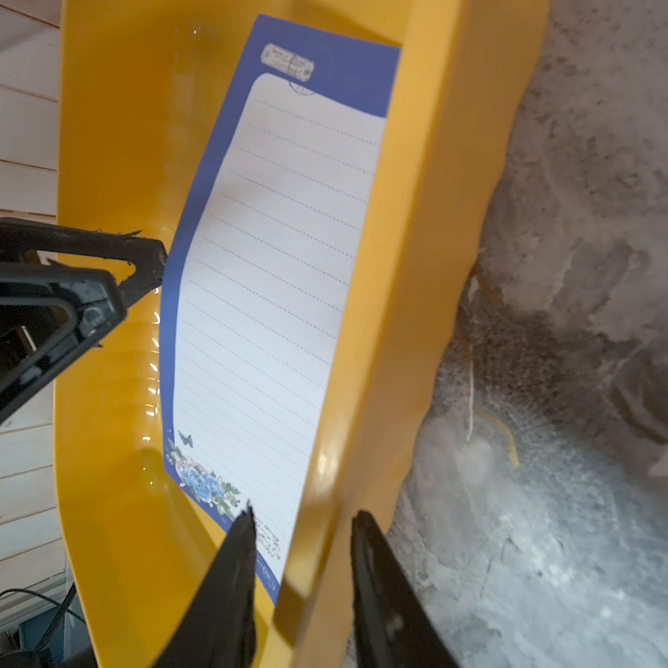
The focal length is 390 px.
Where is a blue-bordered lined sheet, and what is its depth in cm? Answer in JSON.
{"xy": [260, 269], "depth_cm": 17.4}
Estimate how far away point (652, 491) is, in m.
0.09
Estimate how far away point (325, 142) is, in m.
0.15
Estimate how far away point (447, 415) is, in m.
0.13
